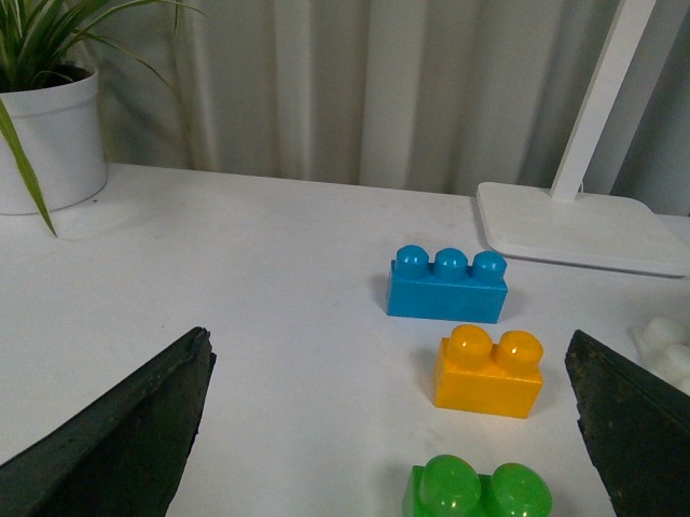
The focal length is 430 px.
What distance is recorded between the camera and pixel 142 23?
573 millimetres

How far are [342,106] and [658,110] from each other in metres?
0.429

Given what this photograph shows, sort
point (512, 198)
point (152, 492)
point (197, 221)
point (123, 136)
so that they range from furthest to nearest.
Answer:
point (123, 136) > point (512, 198) > point (197, 221) > point (152, 492)

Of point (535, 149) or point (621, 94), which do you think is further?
point (535, 149)

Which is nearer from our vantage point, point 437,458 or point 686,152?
point 437,458

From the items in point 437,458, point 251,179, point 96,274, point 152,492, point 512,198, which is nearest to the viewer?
point 152,492

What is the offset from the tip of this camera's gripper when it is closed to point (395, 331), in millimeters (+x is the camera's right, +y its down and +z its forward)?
(31, 37, 254)

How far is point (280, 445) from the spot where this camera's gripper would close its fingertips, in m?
0.198

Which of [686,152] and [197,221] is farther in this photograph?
[686,152]

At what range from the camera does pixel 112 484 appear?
0.065 metres

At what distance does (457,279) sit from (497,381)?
0.098 m

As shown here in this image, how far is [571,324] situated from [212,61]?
529 millimetres

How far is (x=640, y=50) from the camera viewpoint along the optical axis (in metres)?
0.514

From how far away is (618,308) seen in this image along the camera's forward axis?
0.395 meters

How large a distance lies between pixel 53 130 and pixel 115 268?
166mm

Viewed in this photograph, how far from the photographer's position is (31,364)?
0.312 metres

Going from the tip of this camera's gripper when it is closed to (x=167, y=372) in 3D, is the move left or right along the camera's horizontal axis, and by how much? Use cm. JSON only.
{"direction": "left", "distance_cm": 4.3}

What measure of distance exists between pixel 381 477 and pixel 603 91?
0.467 m

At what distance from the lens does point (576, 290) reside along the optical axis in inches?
16.34

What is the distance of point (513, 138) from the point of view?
589mm

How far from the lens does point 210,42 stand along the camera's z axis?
554 millimetres

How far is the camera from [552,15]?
19.94 inches

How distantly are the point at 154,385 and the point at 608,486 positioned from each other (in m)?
0.090

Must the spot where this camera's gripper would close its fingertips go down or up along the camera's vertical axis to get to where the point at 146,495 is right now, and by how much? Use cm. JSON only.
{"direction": "down", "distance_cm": 2.2}

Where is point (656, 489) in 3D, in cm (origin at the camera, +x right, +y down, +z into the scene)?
(5.4, 3.9, 7.5)

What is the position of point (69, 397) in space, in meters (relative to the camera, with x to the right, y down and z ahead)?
(-0.187, 0.091, 0.290)

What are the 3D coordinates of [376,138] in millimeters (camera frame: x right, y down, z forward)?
(46, -182, 618)
